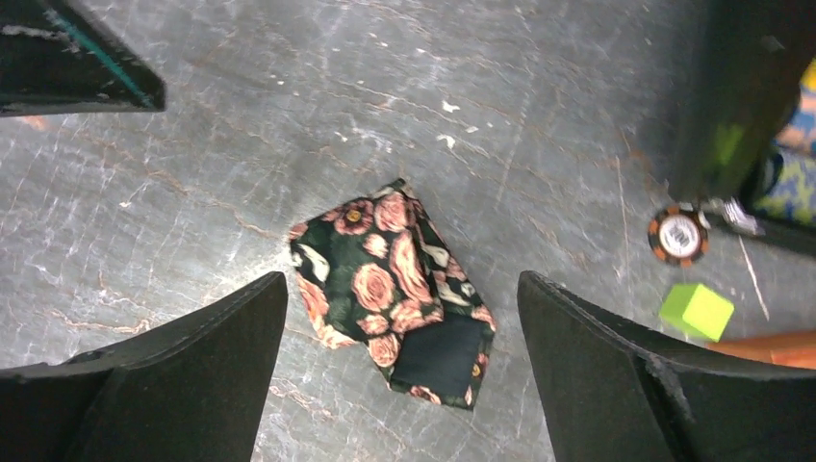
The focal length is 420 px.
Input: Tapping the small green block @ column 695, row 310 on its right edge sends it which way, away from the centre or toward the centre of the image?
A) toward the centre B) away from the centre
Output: A)
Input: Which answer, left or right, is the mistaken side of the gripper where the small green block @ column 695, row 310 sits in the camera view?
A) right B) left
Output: B)
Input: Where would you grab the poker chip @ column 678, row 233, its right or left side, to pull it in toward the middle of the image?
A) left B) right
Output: A)
